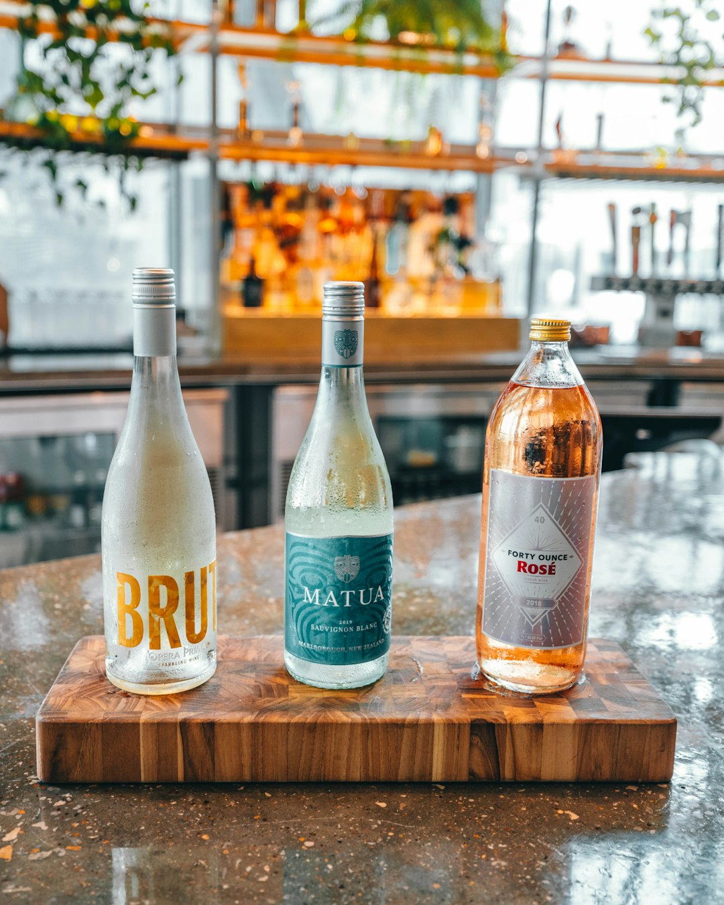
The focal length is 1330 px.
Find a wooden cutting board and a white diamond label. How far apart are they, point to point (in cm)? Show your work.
Wooden cutting board: pixel (354, 726), depth ≈ 93.4 cm
White diamond label: pixel (537, 559), depth ≈ 96.6 cm
Offset across the image ≈ 17.5 cm
Depth offset = 96.6 - 93.4 = 3.2 cm
Straight-line distance = sqrt(offset across the image^2 + depth offset^2) = sqrt(17.5^2 + 3.2^2) = 17.8 cm
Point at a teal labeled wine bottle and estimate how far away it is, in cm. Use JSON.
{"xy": [338, 519], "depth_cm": 101.7}
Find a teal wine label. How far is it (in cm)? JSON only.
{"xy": [338, 598], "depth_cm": 95.9}
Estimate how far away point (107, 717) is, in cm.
93.2
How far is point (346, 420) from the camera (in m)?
1.03
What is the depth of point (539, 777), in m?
0.95
